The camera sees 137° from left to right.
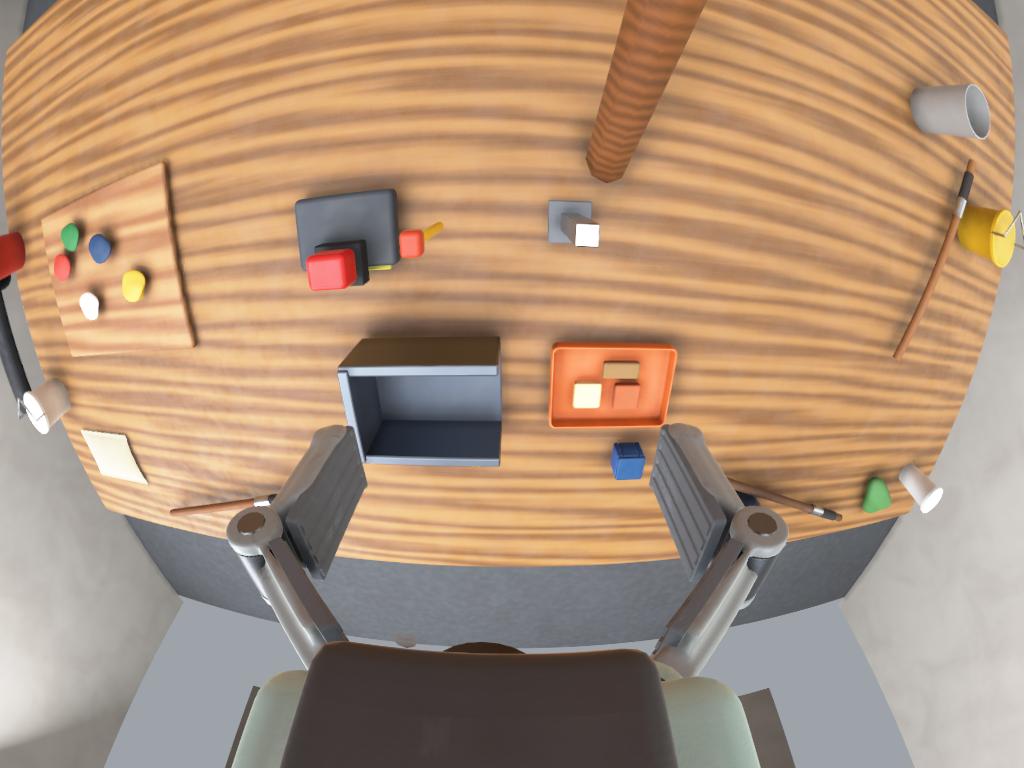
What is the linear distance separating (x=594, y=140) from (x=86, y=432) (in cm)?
125.0

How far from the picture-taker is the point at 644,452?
0.68 m

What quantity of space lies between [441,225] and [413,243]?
0.458 feet

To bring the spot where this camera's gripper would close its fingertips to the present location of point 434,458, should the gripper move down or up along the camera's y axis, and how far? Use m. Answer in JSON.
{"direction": "down", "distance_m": 0.076}

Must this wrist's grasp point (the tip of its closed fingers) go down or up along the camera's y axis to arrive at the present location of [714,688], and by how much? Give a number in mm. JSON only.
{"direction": "down", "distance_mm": 18}

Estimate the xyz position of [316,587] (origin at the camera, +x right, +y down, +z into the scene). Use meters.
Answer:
(-1.120, 1.166, 2.080)

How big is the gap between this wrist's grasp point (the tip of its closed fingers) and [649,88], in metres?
0.34

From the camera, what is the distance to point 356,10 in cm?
37.7

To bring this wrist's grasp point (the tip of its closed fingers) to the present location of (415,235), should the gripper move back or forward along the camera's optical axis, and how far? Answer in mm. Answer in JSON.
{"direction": "forward", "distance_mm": 205}

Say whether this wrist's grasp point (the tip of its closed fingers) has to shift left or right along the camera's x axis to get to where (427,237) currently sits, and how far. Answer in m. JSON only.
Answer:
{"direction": "left", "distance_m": 0.080}

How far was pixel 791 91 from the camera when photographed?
0.41 m

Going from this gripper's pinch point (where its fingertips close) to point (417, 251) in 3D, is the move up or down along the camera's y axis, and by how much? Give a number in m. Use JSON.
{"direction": "up", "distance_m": 0.136}

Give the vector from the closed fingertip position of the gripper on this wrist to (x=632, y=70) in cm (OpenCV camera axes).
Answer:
(10.0, -27.8, 13.8)

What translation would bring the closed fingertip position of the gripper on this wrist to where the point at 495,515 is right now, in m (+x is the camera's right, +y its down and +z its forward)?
(-0.028, 0.214, 0.611)

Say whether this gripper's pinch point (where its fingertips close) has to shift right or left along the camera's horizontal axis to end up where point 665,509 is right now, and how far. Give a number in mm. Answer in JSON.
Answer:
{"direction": "right", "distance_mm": 48}

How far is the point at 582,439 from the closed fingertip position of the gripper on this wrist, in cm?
54.9

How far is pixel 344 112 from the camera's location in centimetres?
44.5

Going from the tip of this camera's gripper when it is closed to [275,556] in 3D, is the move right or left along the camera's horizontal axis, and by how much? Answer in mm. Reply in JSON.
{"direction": "left", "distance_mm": 51}

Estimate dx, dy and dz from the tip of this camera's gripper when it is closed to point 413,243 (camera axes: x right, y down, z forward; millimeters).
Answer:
(-82, -142, 207)

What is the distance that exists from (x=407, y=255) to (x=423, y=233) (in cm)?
2.5
